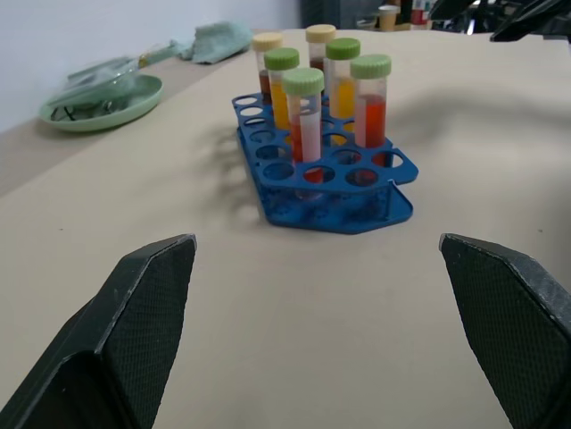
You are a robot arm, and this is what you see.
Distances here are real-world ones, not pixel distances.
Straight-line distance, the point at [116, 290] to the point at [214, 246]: 24 centimeters.
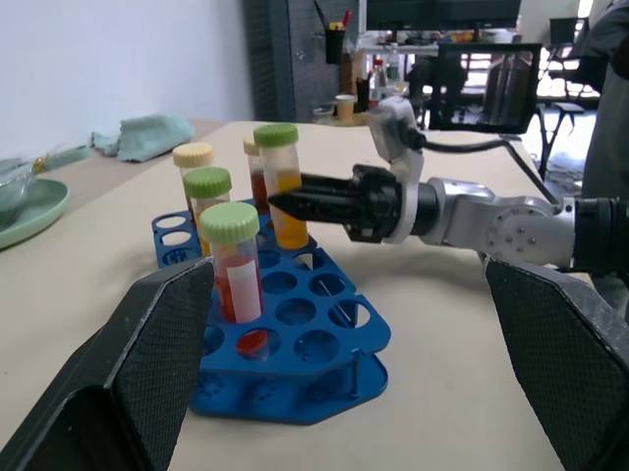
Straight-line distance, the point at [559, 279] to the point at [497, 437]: 19 centimeters.
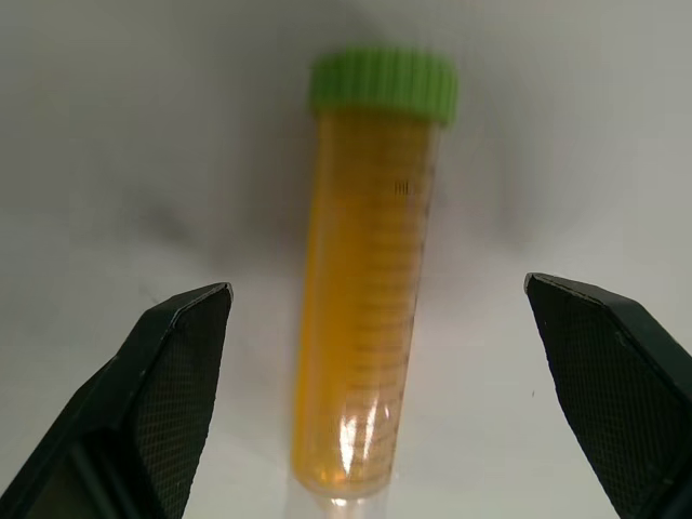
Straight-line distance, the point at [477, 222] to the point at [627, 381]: 6 centimeters.
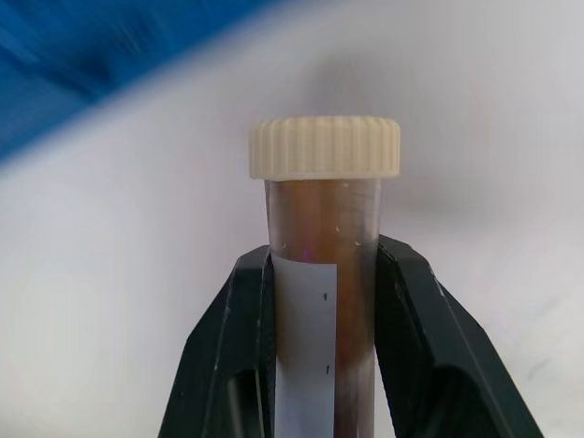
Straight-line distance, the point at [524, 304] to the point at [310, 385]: 8 centimeters.
